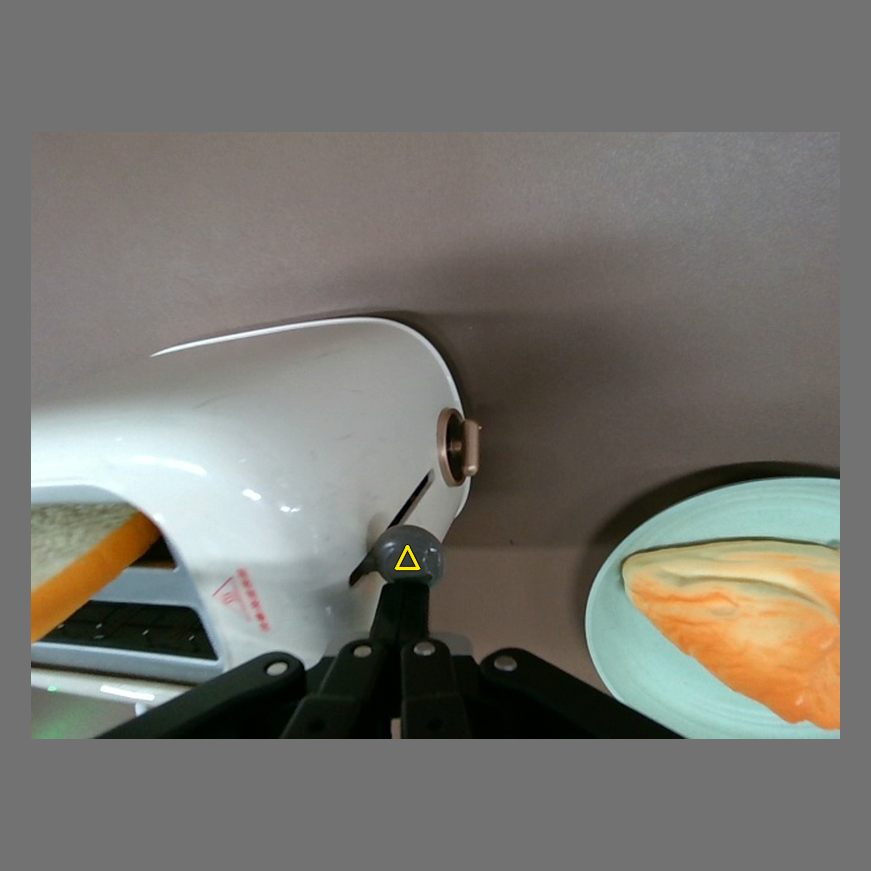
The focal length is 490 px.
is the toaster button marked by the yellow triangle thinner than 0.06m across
Yes.
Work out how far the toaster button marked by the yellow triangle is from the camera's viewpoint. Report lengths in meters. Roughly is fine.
0.15m.
